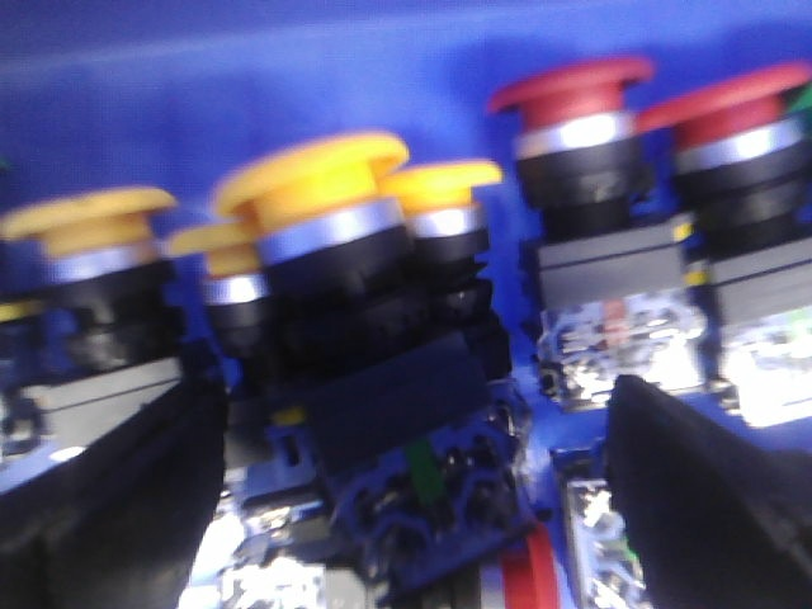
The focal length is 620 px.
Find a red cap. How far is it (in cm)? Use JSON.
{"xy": [565, 94], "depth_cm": 13.2}
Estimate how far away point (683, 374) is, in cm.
13.9
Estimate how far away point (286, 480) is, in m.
0.135
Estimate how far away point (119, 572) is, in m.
0.080
